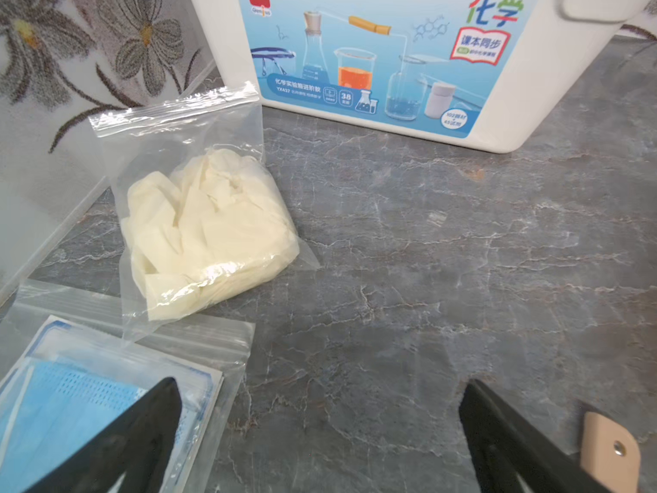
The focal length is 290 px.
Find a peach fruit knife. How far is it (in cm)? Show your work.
Pixel: (608, 450)
Edges: (580, 450), (640, 455)
Apparent size = √((640 − 580)² + (455 − 450)²) = 60 px
Real size ≈ 2.8 cm
Depth = focal length × real size / apparent size = 290 × 2.8 / 60 = 13.5 cm
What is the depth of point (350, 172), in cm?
23.9
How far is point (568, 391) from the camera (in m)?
0.16
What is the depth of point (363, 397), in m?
0.16
